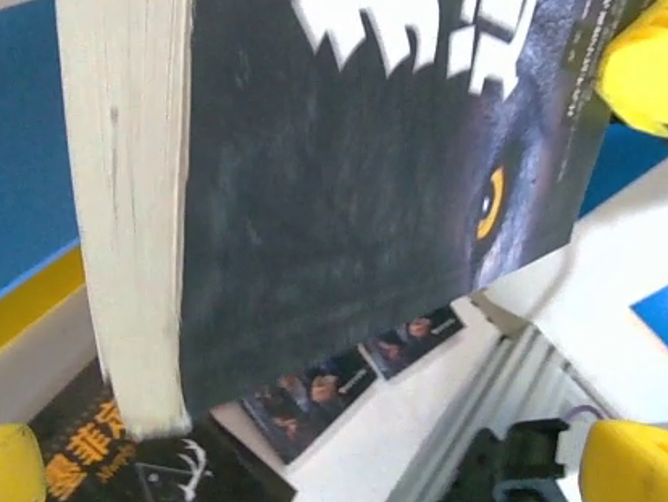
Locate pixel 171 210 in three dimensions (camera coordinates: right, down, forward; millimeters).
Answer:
(-19, -5, 74)

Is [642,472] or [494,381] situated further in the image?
[494,381]

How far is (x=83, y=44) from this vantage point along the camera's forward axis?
73 millimetres

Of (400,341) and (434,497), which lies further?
(400,341)

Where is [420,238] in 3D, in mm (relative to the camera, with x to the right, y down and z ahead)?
(17, -3, 130)

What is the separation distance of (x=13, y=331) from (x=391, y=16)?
0.50m

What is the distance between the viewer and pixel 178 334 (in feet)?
0.26

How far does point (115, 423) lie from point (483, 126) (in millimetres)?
454

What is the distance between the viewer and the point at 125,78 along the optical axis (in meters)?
0.07

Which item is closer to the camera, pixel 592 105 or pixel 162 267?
pixel 162 267

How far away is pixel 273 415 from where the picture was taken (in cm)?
59.8

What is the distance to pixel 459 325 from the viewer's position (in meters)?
0.80

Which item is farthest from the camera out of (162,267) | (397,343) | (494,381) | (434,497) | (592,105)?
(494,381)

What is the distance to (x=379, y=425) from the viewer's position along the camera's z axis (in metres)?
0.67

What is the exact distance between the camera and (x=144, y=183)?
7.4cm

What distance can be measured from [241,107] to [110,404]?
493 millimetres

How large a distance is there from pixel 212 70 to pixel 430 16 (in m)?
0.06

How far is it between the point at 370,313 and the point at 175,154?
5.7cm

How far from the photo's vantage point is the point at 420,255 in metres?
0.13

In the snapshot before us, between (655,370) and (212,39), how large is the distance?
898 mm

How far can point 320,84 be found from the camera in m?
0.09

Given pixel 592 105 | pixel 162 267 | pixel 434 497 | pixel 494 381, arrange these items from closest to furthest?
pixel 162 267 < pixel 592 105 < pixel 434 497 < pixel 494 381

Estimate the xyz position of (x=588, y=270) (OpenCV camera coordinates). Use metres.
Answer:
(0.324, 0.024, 0.829)
